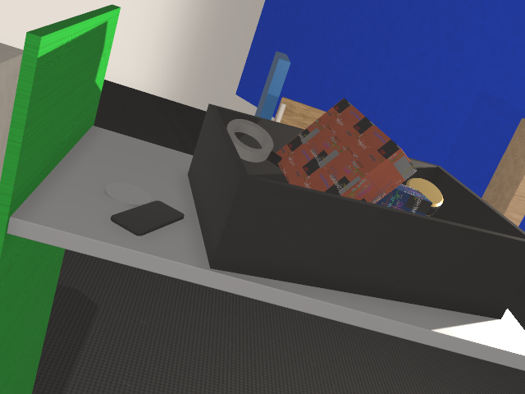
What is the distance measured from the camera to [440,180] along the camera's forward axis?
138.9 centimetres

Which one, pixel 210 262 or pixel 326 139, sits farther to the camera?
pixel 326 139

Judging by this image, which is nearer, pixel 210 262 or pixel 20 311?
pixel 210 262

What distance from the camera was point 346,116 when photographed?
3.835ft

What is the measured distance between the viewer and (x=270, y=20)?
6.44 meters

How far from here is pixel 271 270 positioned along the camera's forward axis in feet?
3.19

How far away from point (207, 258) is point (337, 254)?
0.22 m

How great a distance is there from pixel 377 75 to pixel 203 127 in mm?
4461

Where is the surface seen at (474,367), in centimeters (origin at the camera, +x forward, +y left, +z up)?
(285.1, -105.0, -84.3)

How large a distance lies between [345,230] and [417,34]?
4566mm

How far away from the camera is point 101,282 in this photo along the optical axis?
8.122ft

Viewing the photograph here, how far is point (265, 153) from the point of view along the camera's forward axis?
1168 millimetres

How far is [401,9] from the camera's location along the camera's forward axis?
5.22 metres

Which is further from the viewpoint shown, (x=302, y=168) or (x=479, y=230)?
(x=302, y=168)

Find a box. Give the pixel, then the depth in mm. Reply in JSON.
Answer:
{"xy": [345, 157], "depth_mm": 1064}

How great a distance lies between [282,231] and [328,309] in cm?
15.7

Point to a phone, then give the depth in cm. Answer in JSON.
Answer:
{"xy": [147, 217], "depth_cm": 101.9}

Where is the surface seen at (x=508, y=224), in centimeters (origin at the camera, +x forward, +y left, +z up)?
(115.0, -49.1, -5.5)

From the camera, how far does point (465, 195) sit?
1.29 metres
